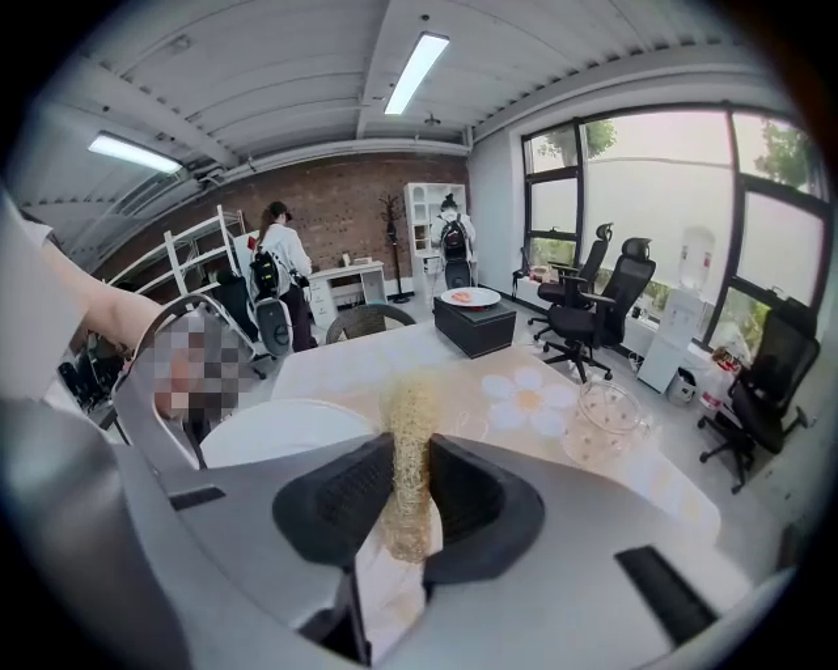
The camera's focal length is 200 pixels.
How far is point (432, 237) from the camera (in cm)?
227.3
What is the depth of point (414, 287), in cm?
363.3
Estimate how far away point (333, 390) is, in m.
0.394
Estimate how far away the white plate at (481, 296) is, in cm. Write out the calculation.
True size ~ 14.8 cm
Edges: (441, 297), (499, 297)
Size in pixels = 499 - 441 = 58 px
Depth = focal length * true size / size in pixels = 200 * 14.8 / 58 = 51.0 cm
